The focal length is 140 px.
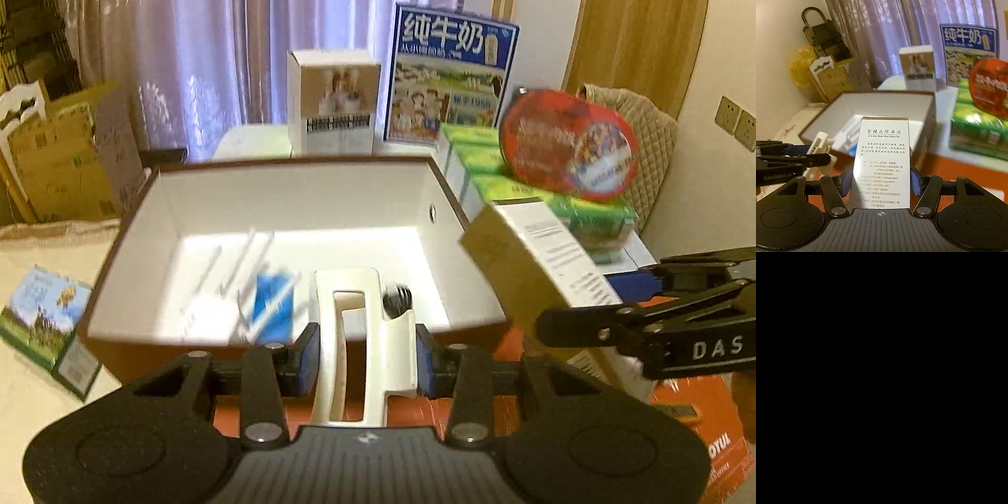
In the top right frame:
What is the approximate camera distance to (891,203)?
11.0 cm

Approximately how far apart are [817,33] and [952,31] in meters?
1.697

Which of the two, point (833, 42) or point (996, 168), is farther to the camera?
point (833, 42)

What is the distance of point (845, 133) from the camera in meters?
0.523

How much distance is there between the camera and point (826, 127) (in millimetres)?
485

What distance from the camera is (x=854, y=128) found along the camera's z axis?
53.1 cm

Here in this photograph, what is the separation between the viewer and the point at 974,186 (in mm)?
69

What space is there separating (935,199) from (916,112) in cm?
39.2

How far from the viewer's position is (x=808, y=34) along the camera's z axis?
134.8cm

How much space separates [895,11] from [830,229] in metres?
1.672

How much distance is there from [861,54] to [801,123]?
1.159 metres

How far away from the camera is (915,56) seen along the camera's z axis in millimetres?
494

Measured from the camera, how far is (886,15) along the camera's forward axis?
4.049 feet

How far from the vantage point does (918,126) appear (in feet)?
1.488

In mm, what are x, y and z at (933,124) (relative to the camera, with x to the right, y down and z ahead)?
(143, -4, 388)

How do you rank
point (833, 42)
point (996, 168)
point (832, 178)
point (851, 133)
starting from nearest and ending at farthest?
point (832, 178)
point (996, 168)
point (851, 133)
point (833, 42)

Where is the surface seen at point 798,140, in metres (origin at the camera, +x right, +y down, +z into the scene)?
(-0.721, 0.113, 1.107)

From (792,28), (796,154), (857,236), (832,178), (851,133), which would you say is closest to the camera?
(857,236)

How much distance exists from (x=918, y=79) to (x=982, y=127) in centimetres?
36.0

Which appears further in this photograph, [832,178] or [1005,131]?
[1005,131]

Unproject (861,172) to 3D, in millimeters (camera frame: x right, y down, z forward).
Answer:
(-19, 43, 127)

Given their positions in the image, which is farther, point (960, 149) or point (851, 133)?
point (851, 133)

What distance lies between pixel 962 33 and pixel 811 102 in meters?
1.705
